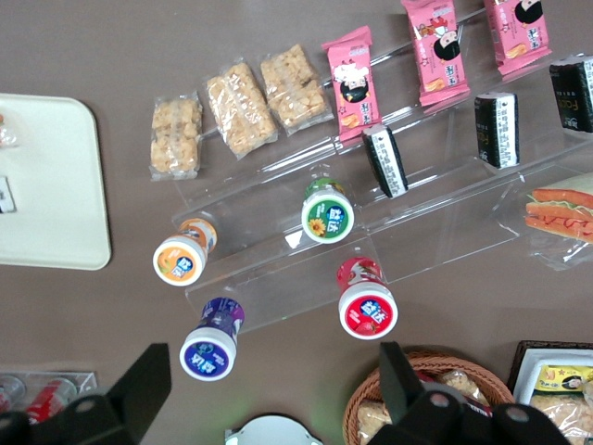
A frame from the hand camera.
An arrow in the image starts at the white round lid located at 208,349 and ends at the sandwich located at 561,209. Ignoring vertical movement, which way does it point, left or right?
right
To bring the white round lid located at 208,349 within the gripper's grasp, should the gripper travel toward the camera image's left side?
yes
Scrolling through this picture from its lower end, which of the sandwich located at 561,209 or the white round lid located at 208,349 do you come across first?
the white round lid
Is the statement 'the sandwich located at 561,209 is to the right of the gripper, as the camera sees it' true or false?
true
